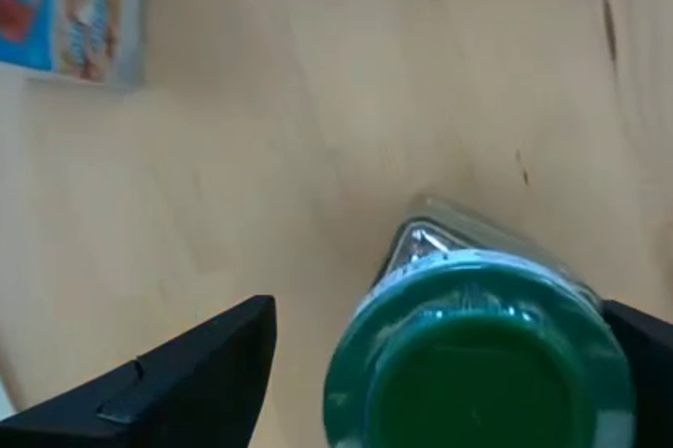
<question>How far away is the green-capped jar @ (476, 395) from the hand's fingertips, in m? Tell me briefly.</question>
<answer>Distance from the fingertips to the green-capped jar @ (476, 395): 0.036 m.</answer>
